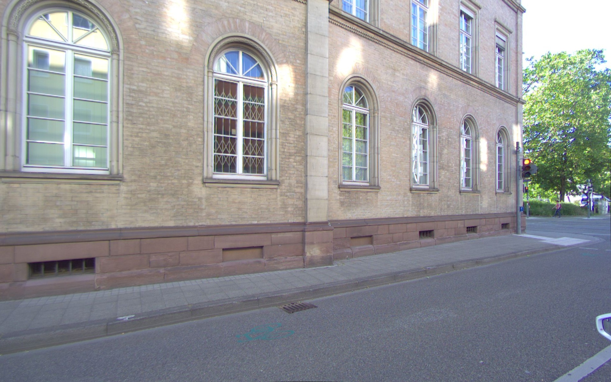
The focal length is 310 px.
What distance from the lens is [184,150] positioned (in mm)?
5784

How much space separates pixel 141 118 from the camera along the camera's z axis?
544 centimetres

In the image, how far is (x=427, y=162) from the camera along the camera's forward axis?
34.9ft

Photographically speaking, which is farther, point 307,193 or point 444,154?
point 444,154

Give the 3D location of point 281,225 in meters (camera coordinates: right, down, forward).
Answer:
(-0.55, 0.67, 6.67)

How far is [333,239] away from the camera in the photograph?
300 inches

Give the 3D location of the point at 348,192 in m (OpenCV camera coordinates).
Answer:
(1.06, -0.02, 8.11)

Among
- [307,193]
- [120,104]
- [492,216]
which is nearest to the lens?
[120,104]

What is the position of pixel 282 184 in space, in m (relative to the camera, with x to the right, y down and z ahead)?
(-0.54, -0.19, 6.73)

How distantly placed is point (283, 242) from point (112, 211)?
3160mm

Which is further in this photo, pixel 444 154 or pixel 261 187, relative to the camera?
pixel 444 154

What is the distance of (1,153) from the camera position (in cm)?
461

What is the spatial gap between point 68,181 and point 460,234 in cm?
1134

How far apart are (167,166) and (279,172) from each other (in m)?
2.20

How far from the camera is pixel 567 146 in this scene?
32859 millimetres

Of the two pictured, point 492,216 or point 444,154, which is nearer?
point 444,154

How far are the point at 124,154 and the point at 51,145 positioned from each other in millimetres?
1352

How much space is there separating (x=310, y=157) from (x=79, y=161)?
4388 mm

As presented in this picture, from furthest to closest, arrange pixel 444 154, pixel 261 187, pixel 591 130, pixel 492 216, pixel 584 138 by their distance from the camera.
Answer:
pixel 584 138 → pixel 591 130 → pixel 492 216 → pixel 444 154 → pixel 261 187

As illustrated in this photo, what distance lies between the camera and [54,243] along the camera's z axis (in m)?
4.81

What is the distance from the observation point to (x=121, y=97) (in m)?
5.33

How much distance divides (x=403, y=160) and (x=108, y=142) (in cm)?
757

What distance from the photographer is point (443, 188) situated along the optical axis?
10.9 metres
